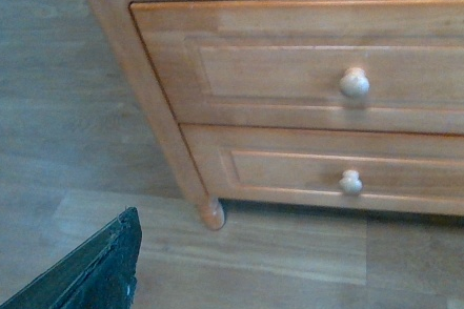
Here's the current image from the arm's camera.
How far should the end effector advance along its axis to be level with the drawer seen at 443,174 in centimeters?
Moving straight along its axis, the tool tip reaches the level of the drawer seen at 443,174 after 29.5 cm.
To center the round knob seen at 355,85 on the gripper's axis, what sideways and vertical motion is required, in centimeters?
Aligning the claw with the round knob seen at 355,85 in the gripper frame takes 6.4 cm right and 8.1 cm down.
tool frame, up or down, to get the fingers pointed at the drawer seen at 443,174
In the gripper frame, pointing straight at the drawer seen at 443,174 requires the gripper to move down.
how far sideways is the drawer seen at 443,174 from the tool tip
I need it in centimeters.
The lateral shift required before the jaws line up with the drawer seen at 443,174 is 18.2 cm right.
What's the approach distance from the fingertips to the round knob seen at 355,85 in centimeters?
Along the gripper's pointing direction, the round knob seen at 355,85 lies ahead of the fingertips by 25.1 cm.
